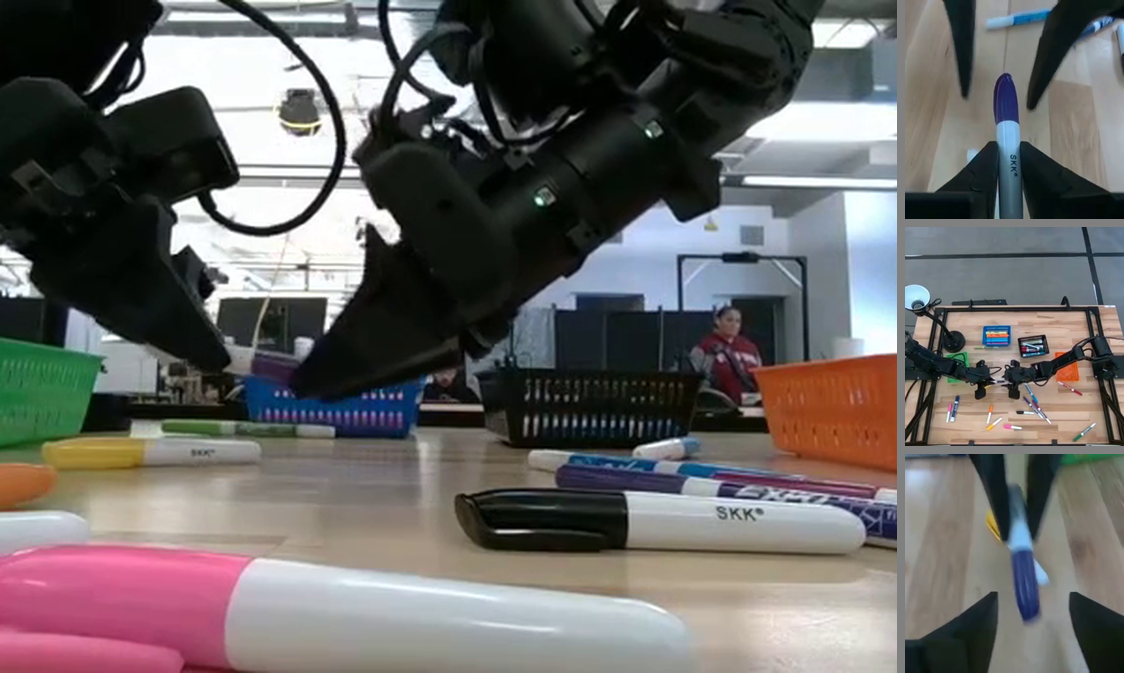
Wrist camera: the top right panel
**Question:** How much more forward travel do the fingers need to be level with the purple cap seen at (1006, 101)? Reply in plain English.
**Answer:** Around 1.2 centimetres to go.

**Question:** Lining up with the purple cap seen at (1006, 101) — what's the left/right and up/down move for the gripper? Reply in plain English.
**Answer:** Move the gripper 0.2 centimetres to the left and 2.4 centimetres up.

